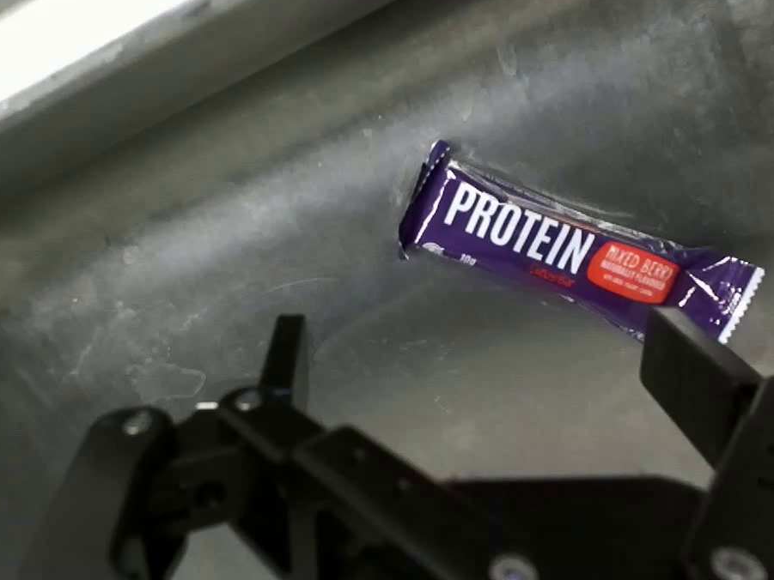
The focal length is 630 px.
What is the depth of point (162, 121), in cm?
25.6
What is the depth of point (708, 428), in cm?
13.4
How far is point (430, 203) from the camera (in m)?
0.250
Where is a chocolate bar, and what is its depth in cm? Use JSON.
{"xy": [478, 220], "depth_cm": 25.0}
